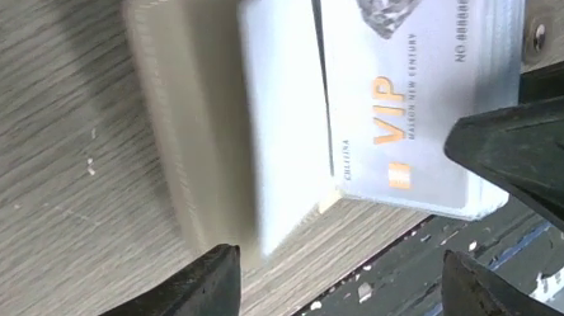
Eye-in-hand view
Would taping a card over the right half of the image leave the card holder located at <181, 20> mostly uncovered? yes
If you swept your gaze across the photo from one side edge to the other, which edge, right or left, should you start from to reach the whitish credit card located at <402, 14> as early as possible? right
